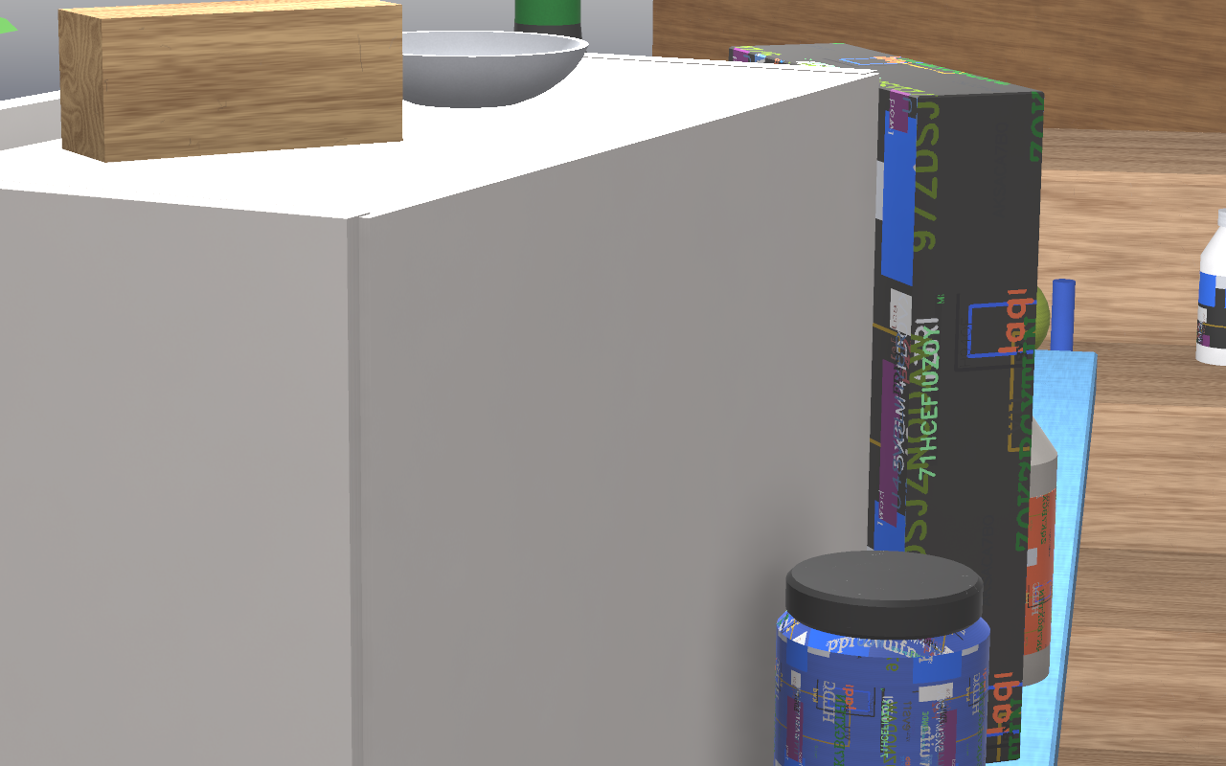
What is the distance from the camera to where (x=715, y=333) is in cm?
113.0

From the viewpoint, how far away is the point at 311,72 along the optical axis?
102.9cm

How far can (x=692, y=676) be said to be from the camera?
3.745 ft

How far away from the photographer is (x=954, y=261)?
4.220 feet

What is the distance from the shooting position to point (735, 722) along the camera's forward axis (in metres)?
1.184

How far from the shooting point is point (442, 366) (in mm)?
944

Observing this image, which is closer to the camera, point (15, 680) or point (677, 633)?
point (15, 680)

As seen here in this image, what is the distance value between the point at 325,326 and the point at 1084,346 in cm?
202.4

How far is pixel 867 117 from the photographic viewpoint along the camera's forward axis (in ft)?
4.095

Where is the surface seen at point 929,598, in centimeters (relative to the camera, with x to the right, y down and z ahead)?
(11.5, 7.8, 115.1)

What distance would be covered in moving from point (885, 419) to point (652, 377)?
250 mm

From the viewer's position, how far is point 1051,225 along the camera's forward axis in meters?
2.862

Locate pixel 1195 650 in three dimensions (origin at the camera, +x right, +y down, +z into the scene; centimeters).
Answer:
(53.7, 24.7, 292.4)

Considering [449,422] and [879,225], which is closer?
[449,422]

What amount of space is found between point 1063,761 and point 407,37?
6.119 ft
